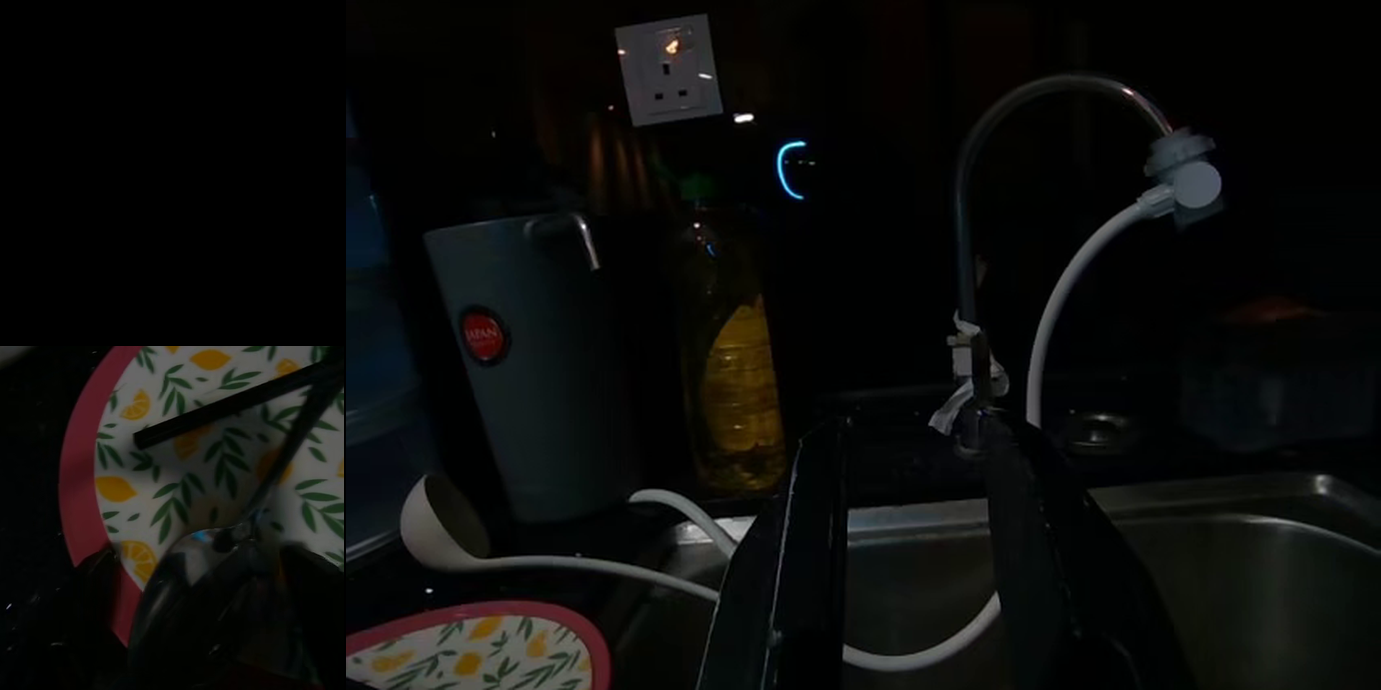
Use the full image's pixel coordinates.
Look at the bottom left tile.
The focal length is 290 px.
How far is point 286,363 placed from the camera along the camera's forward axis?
128 millimetres

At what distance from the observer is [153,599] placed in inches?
3.48

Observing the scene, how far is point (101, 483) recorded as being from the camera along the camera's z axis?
0.396 ft

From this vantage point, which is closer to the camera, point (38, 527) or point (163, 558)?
point (163, 558)

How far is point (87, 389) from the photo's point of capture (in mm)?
130

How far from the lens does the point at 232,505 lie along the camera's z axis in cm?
11.5

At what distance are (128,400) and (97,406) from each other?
1.4 cm

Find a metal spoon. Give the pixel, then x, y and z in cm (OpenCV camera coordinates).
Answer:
(222, 560), at (1.6, 1.3, 9.2)

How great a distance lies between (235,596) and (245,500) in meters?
0.040

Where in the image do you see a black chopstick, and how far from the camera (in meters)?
(237,408), 0.121 meters

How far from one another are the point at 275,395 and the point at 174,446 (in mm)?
47

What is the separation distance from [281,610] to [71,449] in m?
0.102

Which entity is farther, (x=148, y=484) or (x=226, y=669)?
(x=148, y=484)

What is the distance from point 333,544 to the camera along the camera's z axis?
10.4 centimetres

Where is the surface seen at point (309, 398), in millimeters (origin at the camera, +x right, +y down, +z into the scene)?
(57, -49, 121)

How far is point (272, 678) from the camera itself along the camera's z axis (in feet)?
0.283

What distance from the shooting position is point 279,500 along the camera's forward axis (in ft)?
0.363

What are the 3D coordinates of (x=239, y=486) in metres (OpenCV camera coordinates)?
(0.027, -0.012, 0.116)
